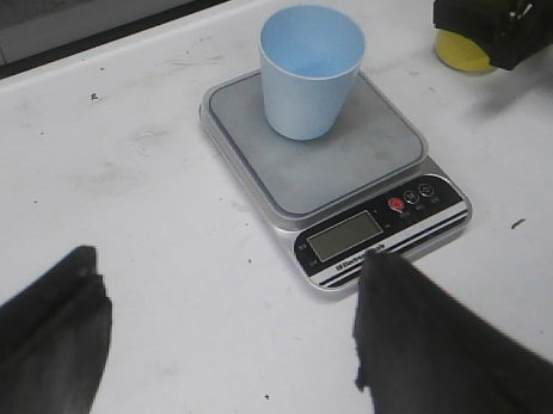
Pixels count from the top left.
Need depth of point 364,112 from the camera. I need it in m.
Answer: Approximately 0.480 meters.
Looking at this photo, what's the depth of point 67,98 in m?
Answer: Approximately 0.515 meters.
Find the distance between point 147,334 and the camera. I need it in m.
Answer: Approximately 0.406 meters.
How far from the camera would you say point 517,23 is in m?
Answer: Approximately 0.467 meters.
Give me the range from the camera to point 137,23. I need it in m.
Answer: Approximately 0.570 meters.
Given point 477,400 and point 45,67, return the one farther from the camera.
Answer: Point 45,67.
